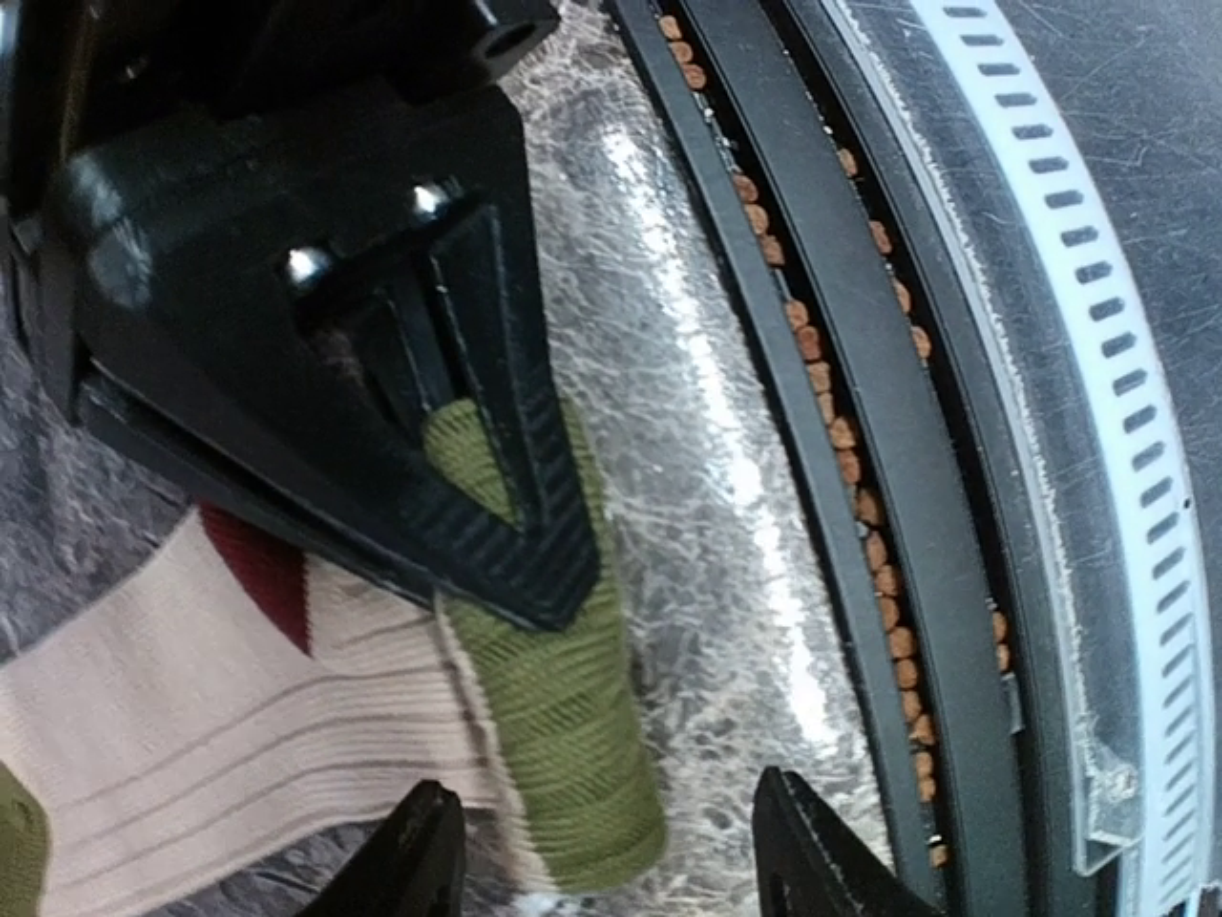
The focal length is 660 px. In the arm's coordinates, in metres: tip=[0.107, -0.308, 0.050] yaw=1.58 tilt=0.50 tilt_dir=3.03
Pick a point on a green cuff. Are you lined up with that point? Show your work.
Green cuff: pixel (554, 736)
Spot straight below the gripper: (611, 809)
Offset right in the picture ≈ -0.009 m
Offset up in the picture ≈ 0.014 m
Picture right, in the arm's axes = (cos(yaw), sin(yaw)) = (cos(1.58), sin(1.58)) = (-0.009, 1.000)
Picture up, in the arm's axes = (-sin(yaw), cos(yaw)) = (-1.000, -0.009)
Move = offset right × picture right + offset up × picture up = -0.009 × (-0.009, 1.000) + 0.014 × (-1.000, -0.009) = (-0.014, -0.009) m
New position = tip + move = (0.107, -0.308) + (-0.014, -0.009) = (0.093, -0.317) m
Distance to move = √((-0.014)² + (-0.009)²) = 0.017 m
Lined up (within 0.02 m)? 0.017 < 0.02, so yes
